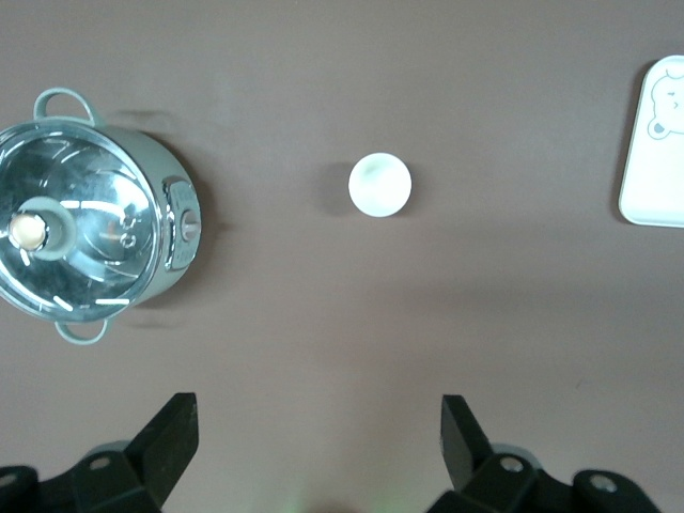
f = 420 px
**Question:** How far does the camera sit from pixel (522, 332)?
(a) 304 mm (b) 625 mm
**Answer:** b

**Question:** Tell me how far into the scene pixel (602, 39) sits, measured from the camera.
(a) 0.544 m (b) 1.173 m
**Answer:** a

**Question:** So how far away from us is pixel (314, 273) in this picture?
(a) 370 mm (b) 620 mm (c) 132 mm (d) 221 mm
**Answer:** b

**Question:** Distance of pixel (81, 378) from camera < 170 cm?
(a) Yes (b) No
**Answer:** a

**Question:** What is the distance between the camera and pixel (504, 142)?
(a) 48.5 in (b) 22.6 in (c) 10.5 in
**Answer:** b

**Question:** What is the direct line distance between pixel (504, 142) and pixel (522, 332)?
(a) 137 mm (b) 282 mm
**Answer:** b

